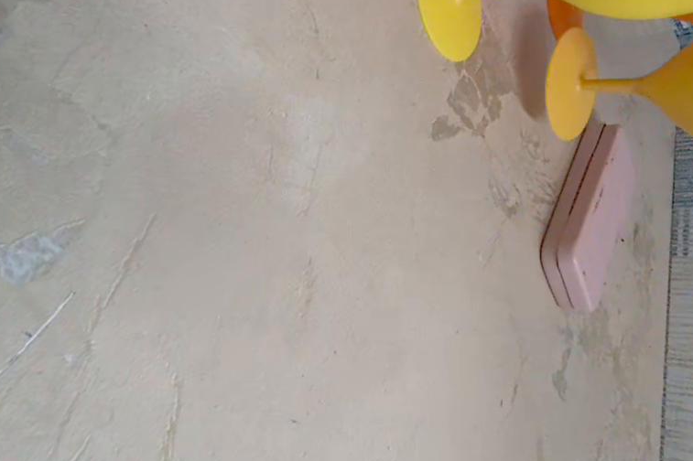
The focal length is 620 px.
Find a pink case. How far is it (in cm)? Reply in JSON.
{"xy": [584, 228], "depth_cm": 47.4}
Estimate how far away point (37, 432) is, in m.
0.194
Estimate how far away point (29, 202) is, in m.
0.194
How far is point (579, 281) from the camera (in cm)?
47.2
